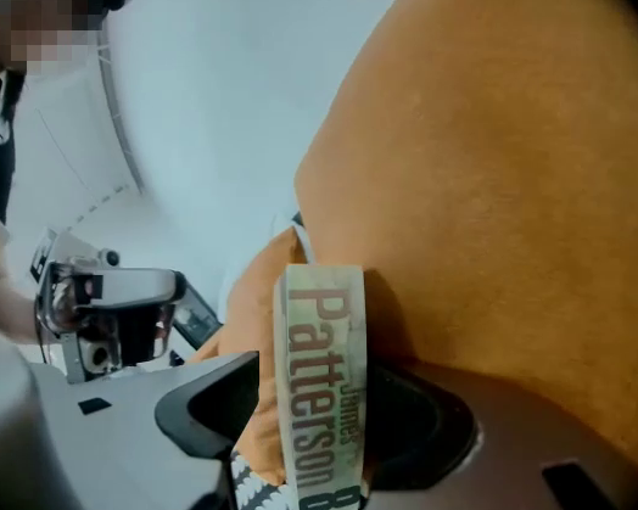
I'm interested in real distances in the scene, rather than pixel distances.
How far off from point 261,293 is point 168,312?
149 mm

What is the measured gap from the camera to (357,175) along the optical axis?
0.355ft

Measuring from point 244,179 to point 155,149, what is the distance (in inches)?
35.64

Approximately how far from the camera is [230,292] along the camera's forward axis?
1.388 ft

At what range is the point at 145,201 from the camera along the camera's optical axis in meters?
1.72

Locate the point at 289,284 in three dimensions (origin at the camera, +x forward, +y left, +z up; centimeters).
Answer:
(6.6, 1.1, -1.1)

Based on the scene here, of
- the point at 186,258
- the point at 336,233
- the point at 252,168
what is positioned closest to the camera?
the point at 336,233

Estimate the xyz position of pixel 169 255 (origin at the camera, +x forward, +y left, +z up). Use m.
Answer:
(1.845, 1.794, 0.022)

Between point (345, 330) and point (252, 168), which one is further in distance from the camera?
point (252, 168)

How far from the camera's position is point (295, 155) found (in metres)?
0.35

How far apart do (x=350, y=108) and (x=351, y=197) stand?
0.07 m

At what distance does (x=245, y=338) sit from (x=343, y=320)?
280 millimetres

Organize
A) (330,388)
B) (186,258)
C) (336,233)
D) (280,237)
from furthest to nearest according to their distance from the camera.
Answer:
(186,258) > (280,237) > (336,233) > (330,388)

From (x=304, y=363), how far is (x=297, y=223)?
293mm

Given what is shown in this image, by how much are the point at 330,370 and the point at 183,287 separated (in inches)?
5.10

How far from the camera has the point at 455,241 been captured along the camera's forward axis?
0.06m

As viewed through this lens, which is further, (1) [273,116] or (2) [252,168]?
(2) [252,168]

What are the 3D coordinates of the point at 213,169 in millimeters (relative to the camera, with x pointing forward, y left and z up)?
(555, 359, 300)

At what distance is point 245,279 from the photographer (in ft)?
1.16

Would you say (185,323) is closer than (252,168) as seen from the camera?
No

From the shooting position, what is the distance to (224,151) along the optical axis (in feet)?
1.53

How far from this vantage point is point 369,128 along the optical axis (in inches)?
3.72

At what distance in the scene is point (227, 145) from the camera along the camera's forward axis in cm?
44.4
